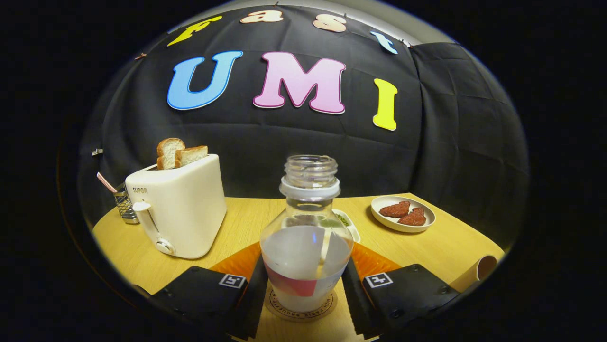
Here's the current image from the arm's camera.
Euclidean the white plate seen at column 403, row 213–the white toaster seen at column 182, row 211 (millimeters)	468
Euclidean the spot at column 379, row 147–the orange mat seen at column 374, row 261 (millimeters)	652
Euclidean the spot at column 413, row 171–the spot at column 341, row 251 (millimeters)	947
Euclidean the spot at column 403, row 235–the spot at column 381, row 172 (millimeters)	463
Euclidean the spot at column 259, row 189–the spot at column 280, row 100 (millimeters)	362
